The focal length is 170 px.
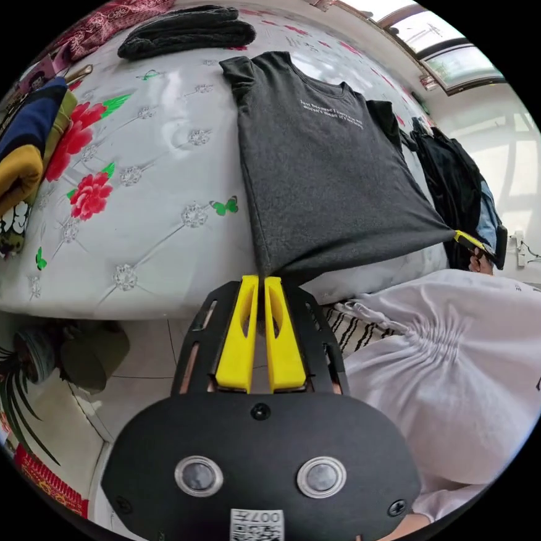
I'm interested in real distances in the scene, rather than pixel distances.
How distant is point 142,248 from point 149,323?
94.3cm

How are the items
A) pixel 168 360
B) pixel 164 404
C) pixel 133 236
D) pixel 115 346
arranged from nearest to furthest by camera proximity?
pixel 164 404
pixel 133 236
pixel 115 346
pixel 168 360

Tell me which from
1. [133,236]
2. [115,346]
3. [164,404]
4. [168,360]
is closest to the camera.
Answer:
[164,404]

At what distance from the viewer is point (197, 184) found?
224 millimetres

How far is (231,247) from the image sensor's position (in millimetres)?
236

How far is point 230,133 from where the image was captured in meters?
0.243

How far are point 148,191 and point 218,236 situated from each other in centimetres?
12.8

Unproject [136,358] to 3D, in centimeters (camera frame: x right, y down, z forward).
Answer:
(-85.3, 55.7, 81.6)

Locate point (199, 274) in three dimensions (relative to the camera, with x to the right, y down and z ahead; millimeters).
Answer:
(-94, 5, 220)

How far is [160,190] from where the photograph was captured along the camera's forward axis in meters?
0.204

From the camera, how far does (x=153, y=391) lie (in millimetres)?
820

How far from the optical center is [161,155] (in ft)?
0.670

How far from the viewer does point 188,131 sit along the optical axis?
0.218 m

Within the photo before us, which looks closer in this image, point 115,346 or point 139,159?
point 139,159

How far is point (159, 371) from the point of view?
0.858 metres

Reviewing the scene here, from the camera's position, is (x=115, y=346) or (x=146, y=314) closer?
(x=146, y=314)

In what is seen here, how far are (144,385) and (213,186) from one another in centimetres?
129.6

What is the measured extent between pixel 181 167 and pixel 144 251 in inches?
5.44

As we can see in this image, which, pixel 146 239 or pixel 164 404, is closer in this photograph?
pixel 164 404

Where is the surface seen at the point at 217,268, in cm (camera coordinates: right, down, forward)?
(-7.2, -0.3, 22.8)

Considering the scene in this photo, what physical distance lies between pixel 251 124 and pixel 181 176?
0.153 meters

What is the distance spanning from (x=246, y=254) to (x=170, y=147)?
21.7 cm

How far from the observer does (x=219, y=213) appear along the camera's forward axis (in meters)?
0.233
